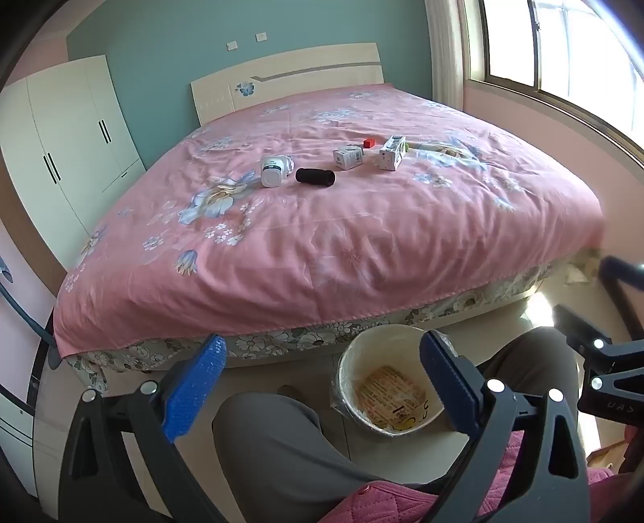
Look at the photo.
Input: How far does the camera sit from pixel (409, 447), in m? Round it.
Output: 0.54 metres
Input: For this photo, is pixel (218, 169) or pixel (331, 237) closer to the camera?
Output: pixel (331, 237)
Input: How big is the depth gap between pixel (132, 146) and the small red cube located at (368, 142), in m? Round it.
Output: 1.20 metres
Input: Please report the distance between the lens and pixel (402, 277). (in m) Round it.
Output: 0.40 metres
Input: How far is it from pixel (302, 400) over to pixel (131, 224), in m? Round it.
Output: 0.77 metres
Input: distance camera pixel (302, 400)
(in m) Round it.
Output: 0.68 metres
